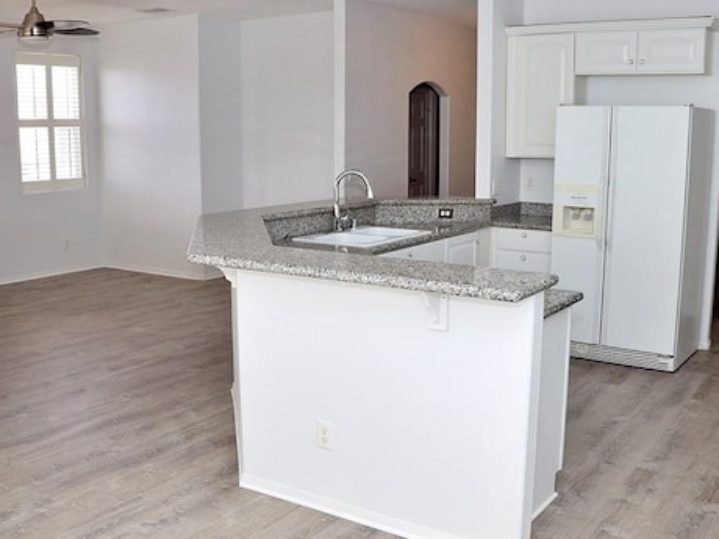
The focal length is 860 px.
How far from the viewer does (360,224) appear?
554cm

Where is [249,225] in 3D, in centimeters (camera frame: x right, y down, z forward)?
(-55, -22, 430)

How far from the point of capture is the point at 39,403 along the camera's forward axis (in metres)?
4.69

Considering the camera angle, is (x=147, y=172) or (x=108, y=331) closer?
(x=108, y=331)

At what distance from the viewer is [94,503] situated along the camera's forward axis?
344 cm

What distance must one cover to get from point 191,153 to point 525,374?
238 inches

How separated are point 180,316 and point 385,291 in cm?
408

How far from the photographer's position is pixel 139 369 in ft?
17.5

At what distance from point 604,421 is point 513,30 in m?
2.79

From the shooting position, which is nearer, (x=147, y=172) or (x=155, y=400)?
(x=155, y=400)

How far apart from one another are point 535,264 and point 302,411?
2.80 m

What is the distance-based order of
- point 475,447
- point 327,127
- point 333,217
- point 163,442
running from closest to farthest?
point 475,447 < point 163,442 < point 333,217 < point 327,127

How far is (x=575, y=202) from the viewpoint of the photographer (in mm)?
5414

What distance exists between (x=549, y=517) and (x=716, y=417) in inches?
64.3

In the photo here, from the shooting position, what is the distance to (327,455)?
3333 millimetres

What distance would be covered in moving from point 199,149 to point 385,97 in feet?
6.55

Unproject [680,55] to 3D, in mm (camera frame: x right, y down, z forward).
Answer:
(2008, -1339, 5399)

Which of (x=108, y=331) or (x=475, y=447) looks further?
(x=108, y=331)

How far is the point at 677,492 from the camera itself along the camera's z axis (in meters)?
3.57

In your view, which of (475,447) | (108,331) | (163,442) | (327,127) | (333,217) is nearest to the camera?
(475,447)

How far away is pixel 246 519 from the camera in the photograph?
130 inches

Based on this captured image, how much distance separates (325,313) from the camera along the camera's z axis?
3216mm

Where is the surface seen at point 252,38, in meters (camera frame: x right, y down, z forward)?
(-1.04, -2.24, 8.37)
